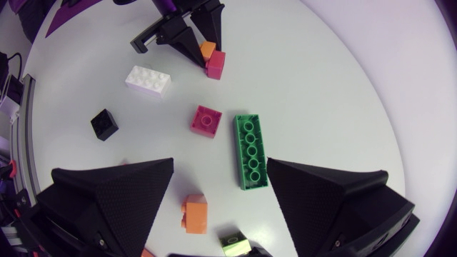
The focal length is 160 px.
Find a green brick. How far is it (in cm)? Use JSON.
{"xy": [246, 123], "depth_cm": 21.0}
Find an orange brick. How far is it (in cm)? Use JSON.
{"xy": [194, 207], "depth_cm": 12.7}
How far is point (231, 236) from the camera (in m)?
0.17
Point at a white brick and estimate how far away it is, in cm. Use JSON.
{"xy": [146, 81], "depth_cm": 20.6}
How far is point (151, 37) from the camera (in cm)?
15.6
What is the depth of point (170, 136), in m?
0.21
